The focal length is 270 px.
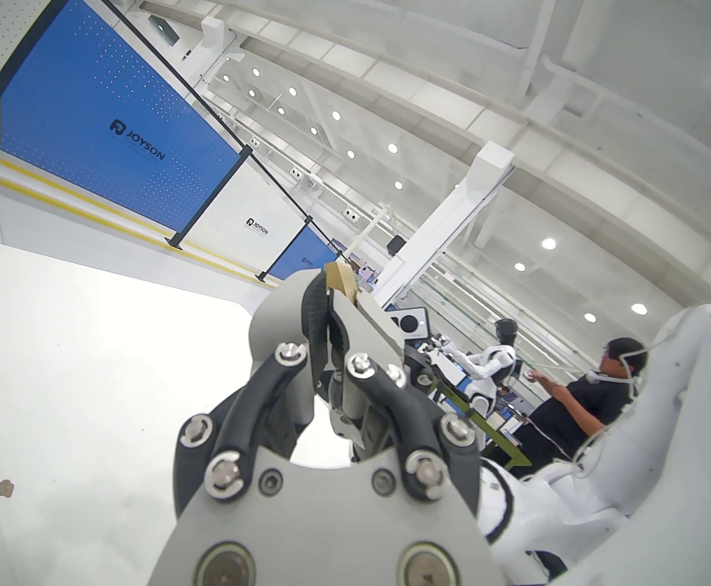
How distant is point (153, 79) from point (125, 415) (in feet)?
7.153

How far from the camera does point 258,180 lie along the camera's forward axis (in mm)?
2669

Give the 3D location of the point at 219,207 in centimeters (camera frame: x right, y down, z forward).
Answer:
(-114.2, -86.7, 257.0)

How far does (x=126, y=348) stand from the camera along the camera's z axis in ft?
1.212

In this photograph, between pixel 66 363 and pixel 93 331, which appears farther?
pixel 93 331

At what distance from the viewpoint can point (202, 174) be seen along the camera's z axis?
2.224 m

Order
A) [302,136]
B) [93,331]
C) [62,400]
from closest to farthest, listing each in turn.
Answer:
[62,400] → [93,331] → [302,136]

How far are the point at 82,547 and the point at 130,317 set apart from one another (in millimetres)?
330

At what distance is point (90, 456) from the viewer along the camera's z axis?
23.2cm

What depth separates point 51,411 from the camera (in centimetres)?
23.5

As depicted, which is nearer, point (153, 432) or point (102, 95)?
point (153, 432)

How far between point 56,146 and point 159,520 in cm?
222.6

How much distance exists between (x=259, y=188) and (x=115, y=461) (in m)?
2.881

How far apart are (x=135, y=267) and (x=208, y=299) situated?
141.7 centimetres

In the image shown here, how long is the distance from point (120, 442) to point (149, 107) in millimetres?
2217

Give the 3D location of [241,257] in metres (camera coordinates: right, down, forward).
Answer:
(-1.177, -0.471, 3.276)

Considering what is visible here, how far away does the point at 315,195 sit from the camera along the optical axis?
6.775 m

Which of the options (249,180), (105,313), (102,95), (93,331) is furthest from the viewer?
(249,180)

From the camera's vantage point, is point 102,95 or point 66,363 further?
point 102,95

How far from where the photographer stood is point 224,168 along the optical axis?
2.329m

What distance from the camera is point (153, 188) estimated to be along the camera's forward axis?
6.622ft

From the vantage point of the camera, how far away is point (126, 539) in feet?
0.665

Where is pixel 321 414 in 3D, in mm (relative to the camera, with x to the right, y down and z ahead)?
(-34, 282, 624)
